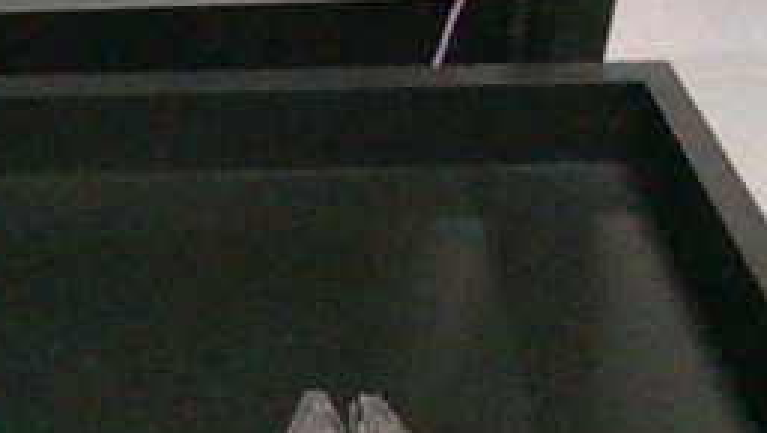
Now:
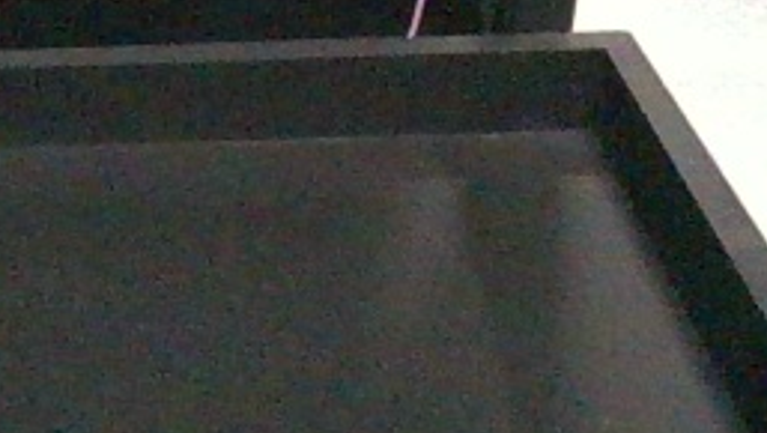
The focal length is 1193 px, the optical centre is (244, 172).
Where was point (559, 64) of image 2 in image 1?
[595, 97]
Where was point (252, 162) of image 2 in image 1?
[272, 195]
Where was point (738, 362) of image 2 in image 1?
out of view
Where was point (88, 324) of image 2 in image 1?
[103, 378]
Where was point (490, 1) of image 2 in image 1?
[522, 25]
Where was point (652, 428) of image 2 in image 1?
out of view
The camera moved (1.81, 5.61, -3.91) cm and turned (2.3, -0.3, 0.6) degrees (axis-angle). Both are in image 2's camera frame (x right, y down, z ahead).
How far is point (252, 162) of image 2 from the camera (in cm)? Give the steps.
In image 1: (272, 195)
Lens distortion: small
Corrected for the turn = (272, 195) rotated by (-2.3, 0.3, -0.6) degrees = (279, 243)
Disparity in y = 243 - 162 = 81 px
Pixels from centre = 243 - 172 = 71 px
Depth = (focal length × move down - pixels from centre × move ahead) / disparity = (1193 × 5.61 - 71 × (-3.91)) / 81 = (6692.73 - (-277.61)) / 81 = 6970.34 / 81 = 86.1 cm
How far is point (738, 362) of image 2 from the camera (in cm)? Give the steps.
In image 1: out of view, so can't triangulate
Estimated depth ≈ 66.0 cm
